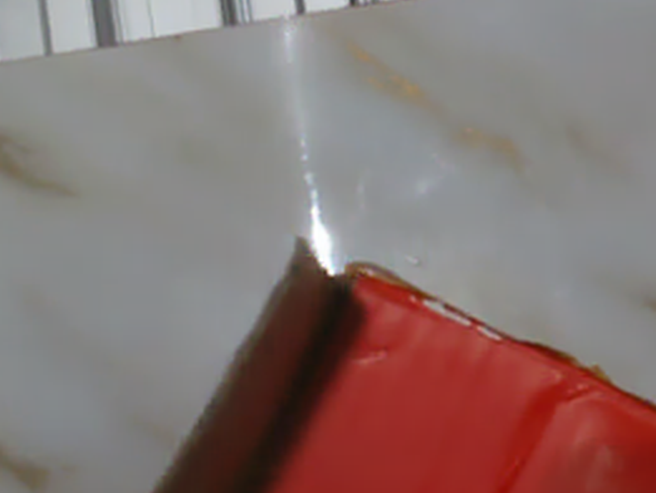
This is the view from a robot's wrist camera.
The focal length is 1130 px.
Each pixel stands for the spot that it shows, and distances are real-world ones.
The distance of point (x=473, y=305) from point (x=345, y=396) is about 14.6 cm.
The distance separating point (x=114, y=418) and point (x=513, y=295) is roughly 14.2 cm.
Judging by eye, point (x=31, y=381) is 39.4 cm from the camera.
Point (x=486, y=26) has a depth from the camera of 39.7 cm.
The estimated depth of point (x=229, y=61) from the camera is 40.5 cm.
